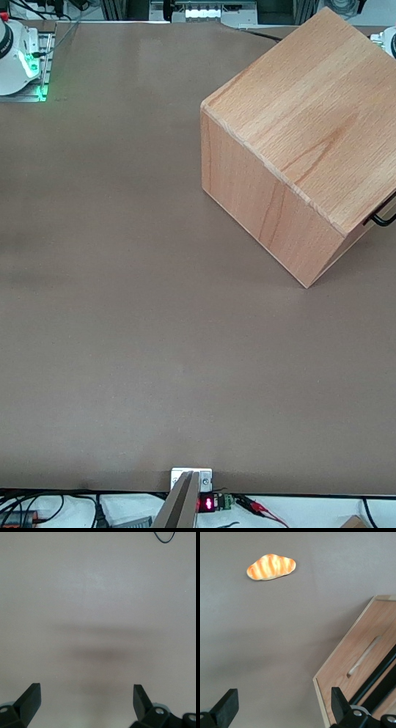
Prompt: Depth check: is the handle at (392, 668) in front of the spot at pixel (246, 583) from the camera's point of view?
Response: yes

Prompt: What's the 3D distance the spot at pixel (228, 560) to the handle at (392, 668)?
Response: 47.5 cm

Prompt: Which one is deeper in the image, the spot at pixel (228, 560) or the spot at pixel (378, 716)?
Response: the spot at pixel (228, 560)

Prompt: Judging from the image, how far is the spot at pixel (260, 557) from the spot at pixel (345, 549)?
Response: 24.1 cm

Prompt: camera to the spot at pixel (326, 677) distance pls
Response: 45.1 cm

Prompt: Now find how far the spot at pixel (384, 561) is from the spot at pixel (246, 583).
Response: 40.8 cm

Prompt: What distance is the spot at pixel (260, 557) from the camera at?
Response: 44.5 cm

